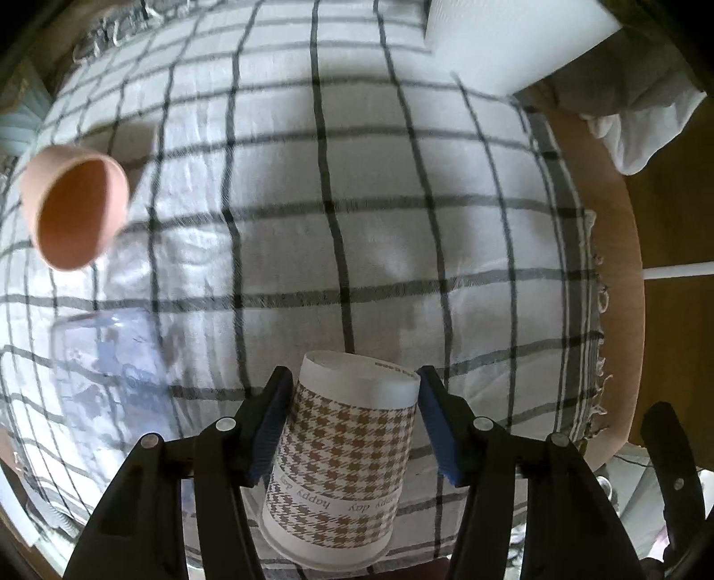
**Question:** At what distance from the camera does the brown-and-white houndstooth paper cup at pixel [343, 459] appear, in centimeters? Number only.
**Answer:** 7.6

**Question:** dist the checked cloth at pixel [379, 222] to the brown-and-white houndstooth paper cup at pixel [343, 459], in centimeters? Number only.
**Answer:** 12.5

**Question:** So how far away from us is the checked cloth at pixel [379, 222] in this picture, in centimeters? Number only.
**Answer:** 15.4

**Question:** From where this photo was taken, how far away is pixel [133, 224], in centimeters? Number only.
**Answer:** 13.1

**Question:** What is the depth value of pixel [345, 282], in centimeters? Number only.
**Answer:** 15.1

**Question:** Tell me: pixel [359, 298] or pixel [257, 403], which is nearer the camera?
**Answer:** pixel [257, 403]

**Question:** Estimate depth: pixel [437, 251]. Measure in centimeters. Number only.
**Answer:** 15.9

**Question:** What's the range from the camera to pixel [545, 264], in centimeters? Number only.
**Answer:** 17.1

